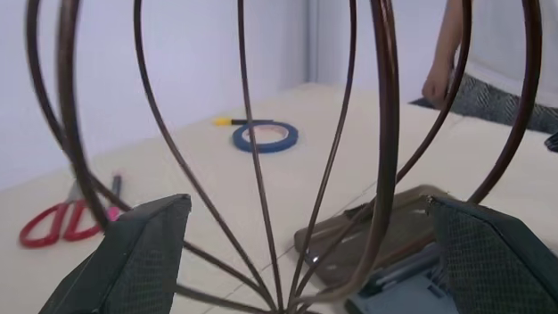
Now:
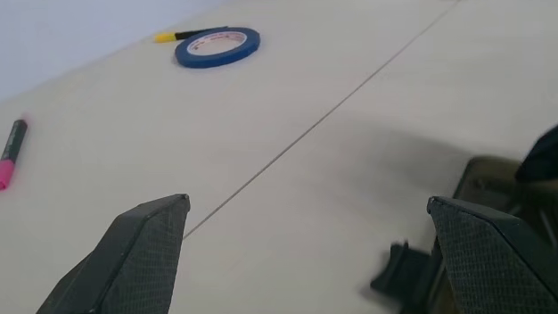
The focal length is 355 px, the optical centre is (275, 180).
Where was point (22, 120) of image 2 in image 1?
[120, 176]
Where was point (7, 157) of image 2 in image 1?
[112, 203]
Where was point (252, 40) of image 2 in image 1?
[293, 136]
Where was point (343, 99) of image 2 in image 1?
[360, 195]
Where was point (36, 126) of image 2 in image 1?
[130, 181]
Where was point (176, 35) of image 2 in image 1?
[232, 121]
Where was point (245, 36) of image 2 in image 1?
[287, 131]
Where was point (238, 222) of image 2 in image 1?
[285, 273]
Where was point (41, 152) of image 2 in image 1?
[135, 202]
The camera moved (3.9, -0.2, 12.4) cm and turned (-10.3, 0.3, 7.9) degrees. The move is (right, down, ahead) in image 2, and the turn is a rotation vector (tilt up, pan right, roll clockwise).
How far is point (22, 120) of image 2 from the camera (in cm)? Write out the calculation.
In image 1: (120, 176)
Lens distortion: small
Corrected for the turn = (120, 176) rotated by (10.3, -0.3, -7.9) degrees = (112, 134)
Shift in x = 112 − 22 = 90 px
Pixels from centre = 112 − 275 = -163 px
Depth = (focal length × move right − pixels from centre × move ahead) / shift = (355 × 3.9 − (-163) × 12.4) / 90 = (1384.5 − (-2021.2)) / 90 = 3405.7 / 90 = 37.8 cm
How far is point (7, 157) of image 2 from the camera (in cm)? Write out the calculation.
In image 1: (112, 203)
Lens distortion: small
Corrected for the turn = (112, 203) rotated by (10.3, -0.3, -7.9) degrees = (110, 162)
Shift in x = 110 − 7 = 103 px
Pixels from centre = 110 − 275 = -165 px
Depth = (focal length × move right − pixels from centre × move ahead) / shift = (355 × 3.9 − (-165) × 12.4) / 103 = (1384.5 − (-2046)) / 103 = 3430.5 / 103 = 33.3 cm
